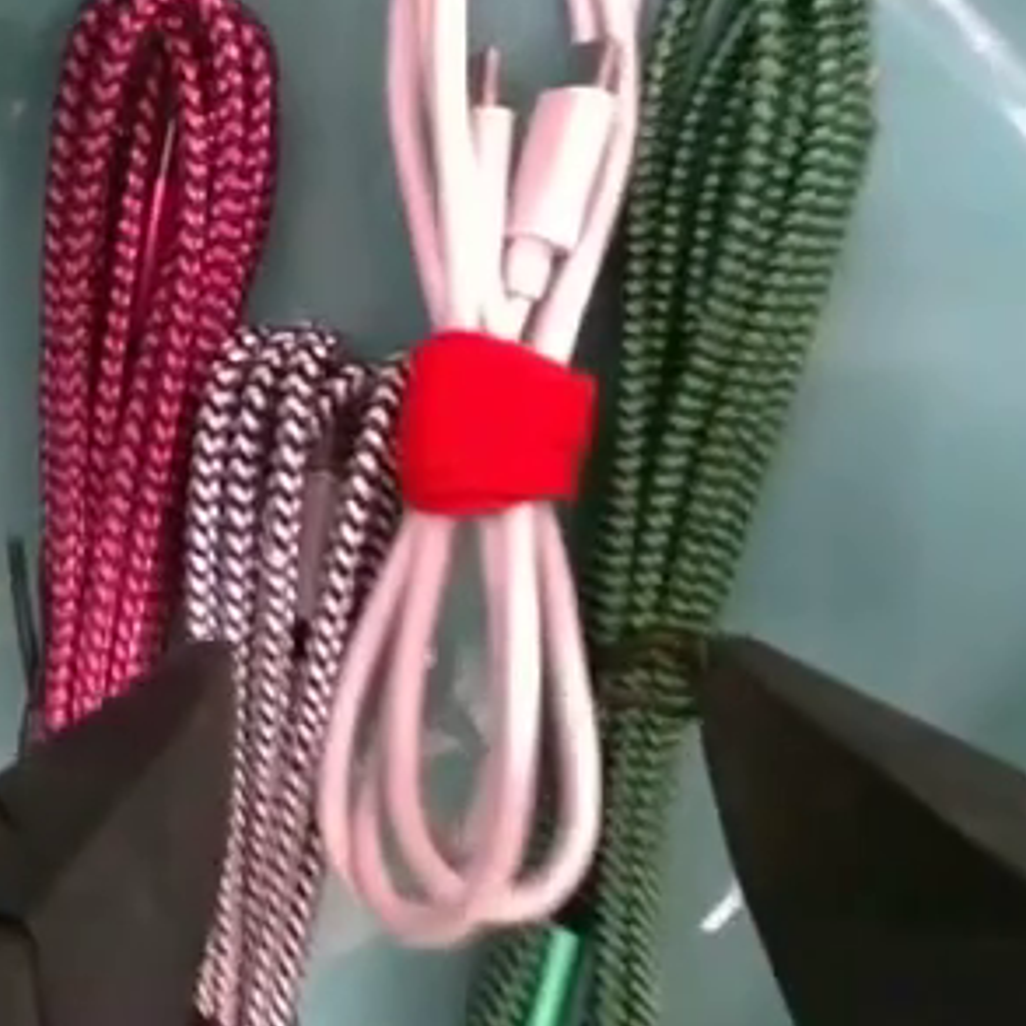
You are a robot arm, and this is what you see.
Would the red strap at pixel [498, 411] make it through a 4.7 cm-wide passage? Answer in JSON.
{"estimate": true}
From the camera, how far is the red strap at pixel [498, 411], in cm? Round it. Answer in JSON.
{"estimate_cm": 11}
